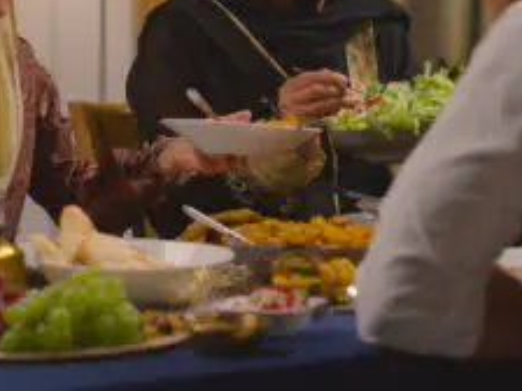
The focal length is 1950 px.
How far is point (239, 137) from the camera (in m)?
2.537
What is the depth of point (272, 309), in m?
1.980
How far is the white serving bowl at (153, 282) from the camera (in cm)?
212.5
